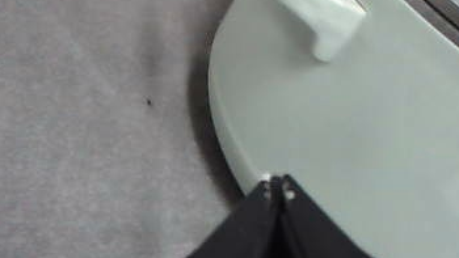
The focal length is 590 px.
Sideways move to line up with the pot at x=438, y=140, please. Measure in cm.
Right 5.2 centimeters.
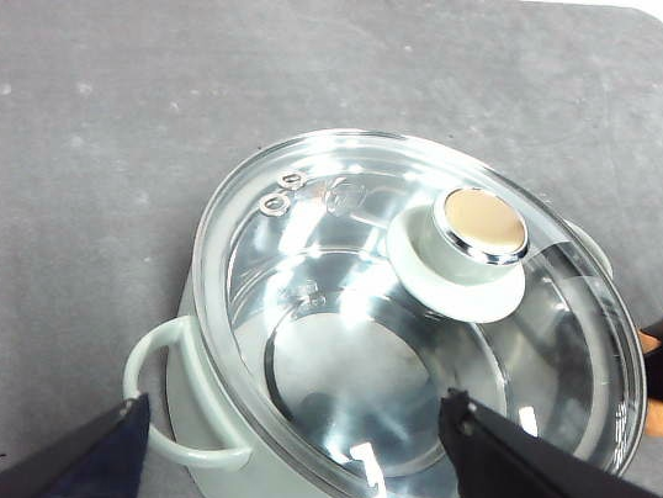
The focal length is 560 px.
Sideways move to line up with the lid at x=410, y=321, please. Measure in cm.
Right 8.1 centimeters.
